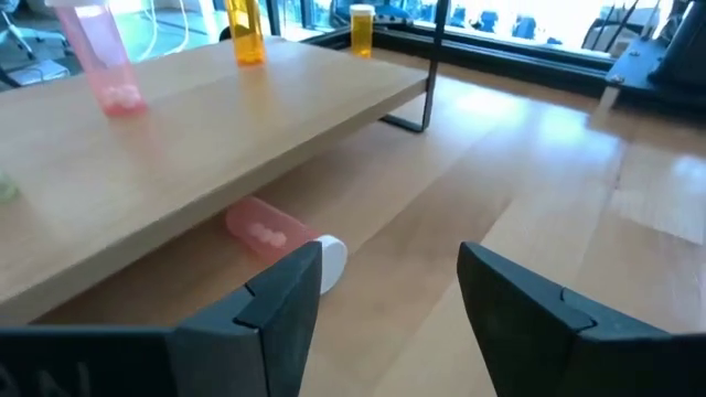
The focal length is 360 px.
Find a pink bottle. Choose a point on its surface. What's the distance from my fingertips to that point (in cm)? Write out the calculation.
Where the fingertips would meet: pixel (388, 263), depth ≈ 11.0 cm
Pink bottle: pixel (118, 84), depth ≈ 20.6 cm
Ahead = object depth - fingertip depth = 20.6 - 11.0 = 9.6 cm
Right of the fingertips ≈ -14.8 cm
Down from the fingertips ≈ -8.7 cm
Distance = √(ahead² + right² + down²) = √(9.6² + (-14.8)² + (-8.7)²) = 19.7 cm
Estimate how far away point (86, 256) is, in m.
0.126
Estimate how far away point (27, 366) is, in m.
0.036
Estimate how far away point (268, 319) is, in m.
0.064
